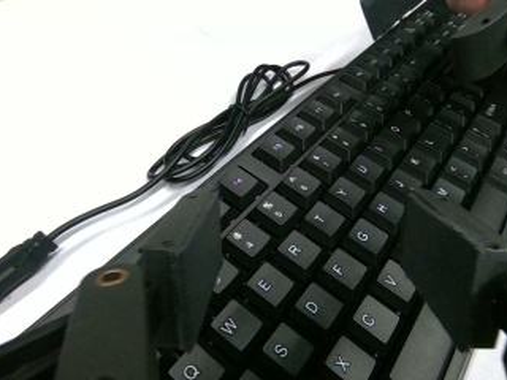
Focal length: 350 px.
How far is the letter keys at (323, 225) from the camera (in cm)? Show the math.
True size ≈ 1.6 cm
Edge pixels: (314, 240), (333, 209)
Size in the image = √((333 - 314)² + (240 - 209)²) = 36 px
Depth = focal length × true size / size in the image = 350 × 1.6 / 36 = 15.6 cm
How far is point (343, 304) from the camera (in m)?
0.13
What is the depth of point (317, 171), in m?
0.17
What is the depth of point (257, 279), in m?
0.13
